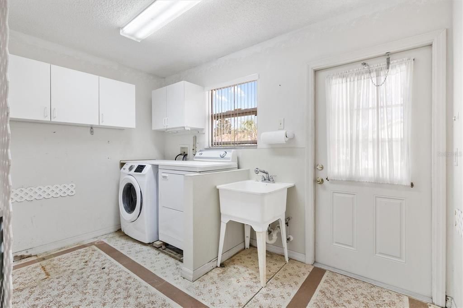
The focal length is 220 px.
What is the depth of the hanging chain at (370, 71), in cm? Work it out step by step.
Endpoints: (361, 64), (390, 53)
Actual size ≈ 26.6 cm
Apparent size = sqrt((390 - 361)^2 + (64 - 53)^2) = 31 px
Distance from the camera = focal length * actual size / apparent size = 220 * 26.6 / 31 = 188.8 cm
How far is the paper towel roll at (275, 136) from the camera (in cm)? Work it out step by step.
Endpoints: (260, 138), (294, 135)
Actual size ≈ 35.6 cm
Apparent size = sqrt((294 - 260)^2 + (138 - 135)^2) = 34 px
Distance from the camera = focal length * actual size / apparent size = 220 * 35.6 / 34 = 230.4 cm
